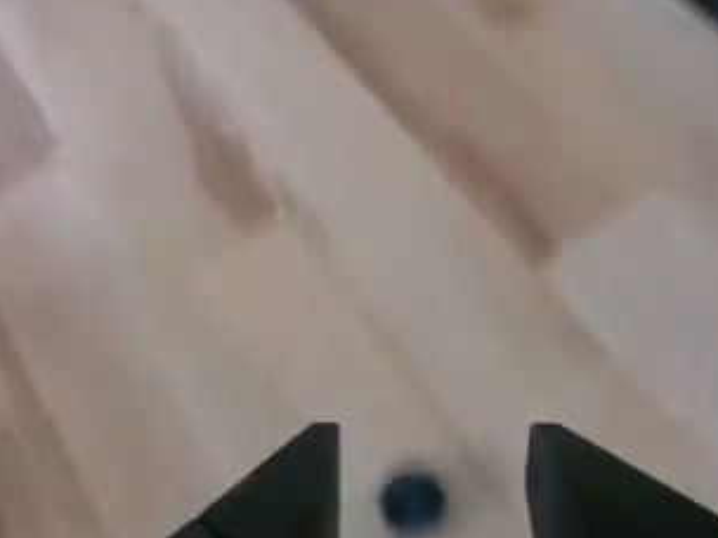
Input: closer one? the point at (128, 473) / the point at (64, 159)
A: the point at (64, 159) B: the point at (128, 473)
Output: B
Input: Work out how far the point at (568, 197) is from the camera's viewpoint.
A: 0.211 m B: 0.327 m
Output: A
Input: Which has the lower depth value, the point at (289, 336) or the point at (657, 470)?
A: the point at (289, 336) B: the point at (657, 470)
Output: B
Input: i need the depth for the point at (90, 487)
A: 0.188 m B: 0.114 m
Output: A
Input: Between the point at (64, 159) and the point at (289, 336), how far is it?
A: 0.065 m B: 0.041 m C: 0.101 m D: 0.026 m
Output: C
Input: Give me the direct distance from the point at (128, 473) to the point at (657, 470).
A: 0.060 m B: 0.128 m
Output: B
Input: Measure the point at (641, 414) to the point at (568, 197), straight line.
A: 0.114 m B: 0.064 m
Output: B
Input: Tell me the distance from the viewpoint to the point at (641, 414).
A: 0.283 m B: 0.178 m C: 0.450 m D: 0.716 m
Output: B
